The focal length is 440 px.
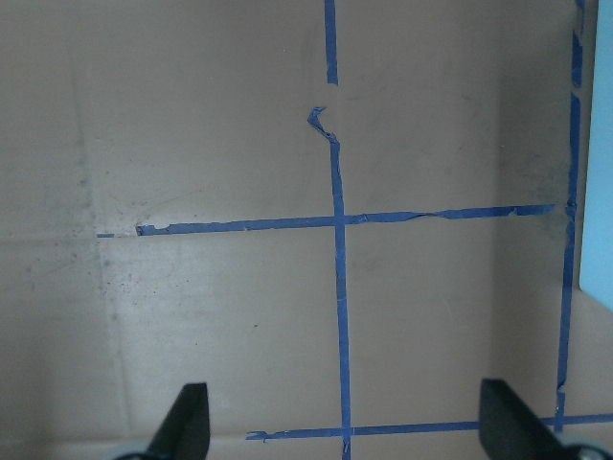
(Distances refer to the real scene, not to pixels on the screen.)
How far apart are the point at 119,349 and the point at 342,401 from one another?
0.251 meters

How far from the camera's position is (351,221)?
0.455m

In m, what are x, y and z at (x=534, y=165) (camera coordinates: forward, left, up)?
(0.443, -0.223, 0.062)

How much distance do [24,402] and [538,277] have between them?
0.581 metres

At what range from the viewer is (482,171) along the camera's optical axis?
444 millimetres

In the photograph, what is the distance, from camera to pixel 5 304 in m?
0.474

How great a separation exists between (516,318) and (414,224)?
0.501 ft

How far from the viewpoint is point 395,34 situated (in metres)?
0.421

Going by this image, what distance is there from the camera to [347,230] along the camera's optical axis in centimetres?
45.6

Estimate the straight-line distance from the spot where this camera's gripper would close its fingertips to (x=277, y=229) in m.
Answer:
0.306

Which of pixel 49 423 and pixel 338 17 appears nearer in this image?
pixel 338 17

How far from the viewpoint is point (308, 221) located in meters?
0.455

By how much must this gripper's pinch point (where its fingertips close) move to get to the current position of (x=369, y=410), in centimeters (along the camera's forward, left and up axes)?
(33.4, -5.3, -14.4)

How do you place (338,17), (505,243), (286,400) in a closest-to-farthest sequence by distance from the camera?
(338,17) → (505,243) → (286,400)

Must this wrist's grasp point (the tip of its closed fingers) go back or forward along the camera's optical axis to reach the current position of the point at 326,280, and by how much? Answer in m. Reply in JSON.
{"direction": "forward", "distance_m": 0.307}

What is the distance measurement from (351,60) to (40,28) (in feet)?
0.986

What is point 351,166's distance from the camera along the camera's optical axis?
444 millimetres

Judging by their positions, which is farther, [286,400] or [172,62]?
[286,400]

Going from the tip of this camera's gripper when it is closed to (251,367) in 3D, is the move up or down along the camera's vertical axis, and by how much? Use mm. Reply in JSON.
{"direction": "down", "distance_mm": 94}

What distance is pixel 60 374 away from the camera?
488 mm

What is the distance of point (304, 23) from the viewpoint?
420 mm

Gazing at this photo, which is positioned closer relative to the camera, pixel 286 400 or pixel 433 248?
pixel 433 248

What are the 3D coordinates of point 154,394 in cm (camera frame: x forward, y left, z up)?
(49.2, 17.5, -18.6)

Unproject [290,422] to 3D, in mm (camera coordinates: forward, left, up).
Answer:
(497, 24, -219)

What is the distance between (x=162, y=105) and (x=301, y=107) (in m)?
0.136

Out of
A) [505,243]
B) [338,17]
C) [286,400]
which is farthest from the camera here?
[286,400]

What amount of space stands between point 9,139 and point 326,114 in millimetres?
319
